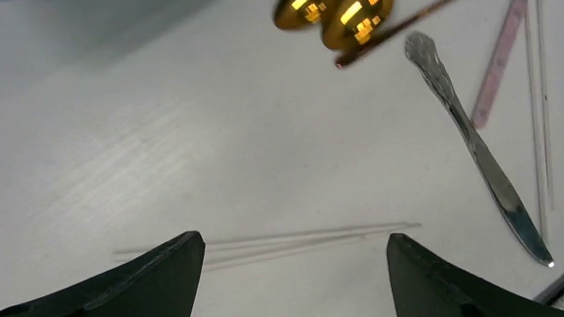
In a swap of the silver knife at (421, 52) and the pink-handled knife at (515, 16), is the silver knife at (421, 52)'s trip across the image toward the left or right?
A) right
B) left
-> A
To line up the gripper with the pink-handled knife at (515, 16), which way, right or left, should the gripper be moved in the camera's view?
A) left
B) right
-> B
